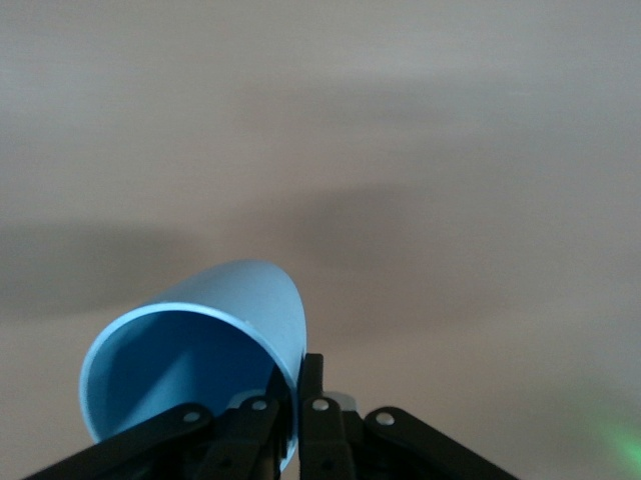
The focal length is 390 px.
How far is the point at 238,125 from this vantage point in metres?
0.307

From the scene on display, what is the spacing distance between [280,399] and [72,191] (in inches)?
10.15

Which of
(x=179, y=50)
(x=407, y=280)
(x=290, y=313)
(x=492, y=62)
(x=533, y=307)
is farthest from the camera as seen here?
(x=533, y=307)

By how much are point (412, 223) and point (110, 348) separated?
294 millimetres

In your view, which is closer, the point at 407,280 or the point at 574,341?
the point at 407,280

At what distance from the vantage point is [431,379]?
460mm

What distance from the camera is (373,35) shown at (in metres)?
0.309

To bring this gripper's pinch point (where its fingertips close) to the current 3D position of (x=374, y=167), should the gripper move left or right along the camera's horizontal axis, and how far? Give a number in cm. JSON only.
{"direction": "right", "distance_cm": 5.6}

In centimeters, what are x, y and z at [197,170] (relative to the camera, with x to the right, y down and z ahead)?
(-10.1, -5.9, 31.1)

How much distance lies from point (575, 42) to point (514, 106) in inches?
3.10

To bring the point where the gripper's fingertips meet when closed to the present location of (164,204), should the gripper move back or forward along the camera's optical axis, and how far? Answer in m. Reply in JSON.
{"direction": "forward", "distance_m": 0.149}

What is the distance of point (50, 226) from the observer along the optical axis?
297 mm

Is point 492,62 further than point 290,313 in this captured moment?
Yes

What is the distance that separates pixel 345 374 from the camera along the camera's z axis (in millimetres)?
423

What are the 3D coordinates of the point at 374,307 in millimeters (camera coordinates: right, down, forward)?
(52, 66, 402)

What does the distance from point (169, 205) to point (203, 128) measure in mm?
68

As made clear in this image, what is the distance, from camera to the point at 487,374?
0.483 metres

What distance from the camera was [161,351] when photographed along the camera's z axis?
0.587 ft

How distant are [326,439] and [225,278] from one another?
3.17 inches

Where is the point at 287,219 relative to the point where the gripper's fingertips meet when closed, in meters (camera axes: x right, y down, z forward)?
(-0.021, -0.084, 0.181)

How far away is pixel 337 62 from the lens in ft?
1.015

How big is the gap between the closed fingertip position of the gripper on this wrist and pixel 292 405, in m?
0.033

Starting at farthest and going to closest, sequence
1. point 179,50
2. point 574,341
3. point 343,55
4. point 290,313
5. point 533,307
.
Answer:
point 574,341
point 533,307
point 343,55
point 179,50
point 290,313

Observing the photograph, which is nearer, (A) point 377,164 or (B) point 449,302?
(A) point 377,164

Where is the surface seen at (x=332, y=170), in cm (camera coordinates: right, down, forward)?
(0.7, -6.5, 34.0)

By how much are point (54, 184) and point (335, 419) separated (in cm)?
28.6

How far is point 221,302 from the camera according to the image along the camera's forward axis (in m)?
0.133
